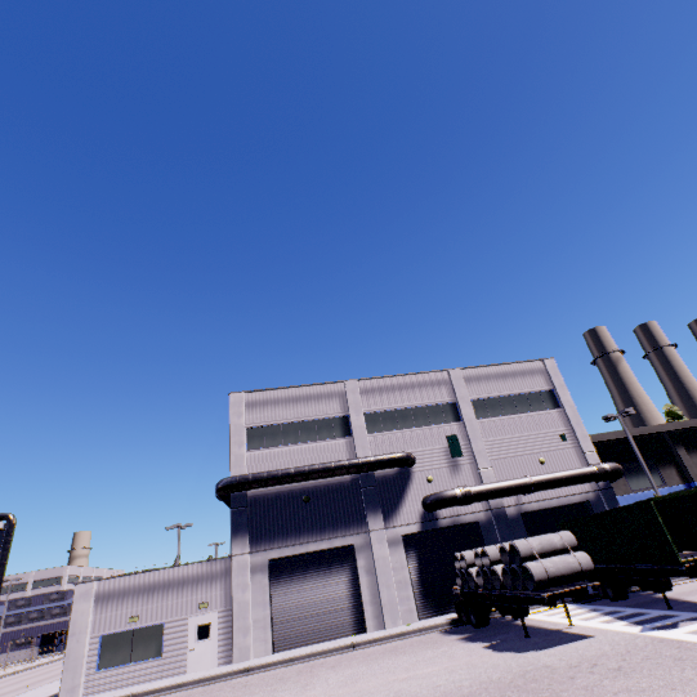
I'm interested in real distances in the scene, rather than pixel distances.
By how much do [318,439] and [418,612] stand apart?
11362mm

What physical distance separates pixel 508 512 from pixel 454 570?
16.7ft

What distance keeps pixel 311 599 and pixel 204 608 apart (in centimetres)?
572

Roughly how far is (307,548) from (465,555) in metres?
9.50

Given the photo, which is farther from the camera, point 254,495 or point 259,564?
point 254,495

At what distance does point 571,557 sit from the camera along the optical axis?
47.7 feet

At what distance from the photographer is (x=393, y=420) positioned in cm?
2909

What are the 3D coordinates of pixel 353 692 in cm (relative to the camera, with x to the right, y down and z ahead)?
(19, 1069, 1297)

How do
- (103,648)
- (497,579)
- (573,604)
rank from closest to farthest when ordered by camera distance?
(497,579) → (573,604) → (103,648)

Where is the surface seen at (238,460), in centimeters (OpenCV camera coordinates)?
(-688, 729, 2651)

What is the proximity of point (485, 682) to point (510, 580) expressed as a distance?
4.87 metres

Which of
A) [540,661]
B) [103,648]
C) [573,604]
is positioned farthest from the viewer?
[103,648]

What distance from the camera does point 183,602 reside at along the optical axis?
898 inches

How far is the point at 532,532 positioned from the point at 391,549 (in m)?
9.37

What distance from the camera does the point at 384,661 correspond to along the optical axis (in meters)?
16.4

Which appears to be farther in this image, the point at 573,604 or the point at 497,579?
the point at 573,604

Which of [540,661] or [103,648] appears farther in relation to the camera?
[103,648]

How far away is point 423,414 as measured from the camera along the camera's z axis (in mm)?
29538

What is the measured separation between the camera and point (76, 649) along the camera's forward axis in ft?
70.0

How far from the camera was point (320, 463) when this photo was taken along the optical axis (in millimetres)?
26335

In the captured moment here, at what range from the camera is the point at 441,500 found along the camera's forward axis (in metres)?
25.4

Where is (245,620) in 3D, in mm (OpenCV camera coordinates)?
(-5433, 14624, 22478)

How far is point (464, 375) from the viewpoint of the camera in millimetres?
31264
